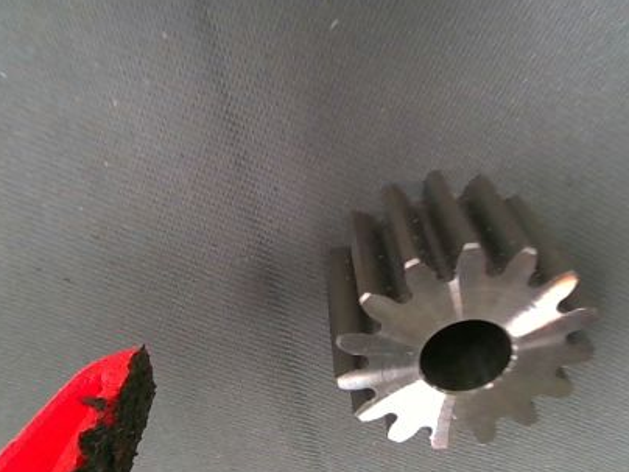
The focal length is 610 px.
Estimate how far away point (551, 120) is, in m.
0.10
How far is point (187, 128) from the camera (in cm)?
9.9
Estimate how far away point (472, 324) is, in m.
0.10
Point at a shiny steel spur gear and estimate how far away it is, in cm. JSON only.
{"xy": [458, 315], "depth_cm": 9.0}
